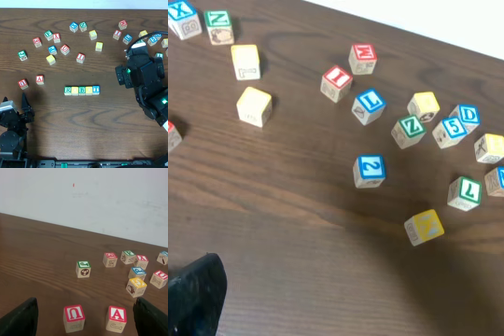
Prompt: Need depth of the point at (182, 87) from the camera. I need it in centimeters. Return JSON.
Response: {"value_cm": 39.2}

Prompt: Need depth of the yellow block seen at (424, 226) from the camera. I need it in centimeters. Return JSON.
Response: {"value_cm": 33.2}

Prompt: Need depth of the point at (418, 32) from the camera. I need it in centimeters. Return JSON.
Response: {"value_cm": 50.6}

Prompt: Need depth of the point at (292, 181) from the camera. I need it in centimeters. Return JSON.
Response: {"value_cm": 36.3}

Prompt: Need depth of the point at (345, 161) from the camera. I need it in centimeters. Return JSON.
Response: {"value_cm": 38.4}

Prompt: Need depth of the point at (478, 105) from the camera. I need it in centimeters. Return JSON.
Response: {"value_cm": 46.0}

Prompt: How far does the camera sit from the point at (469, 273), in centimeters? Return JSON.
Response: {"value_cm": 34.7}

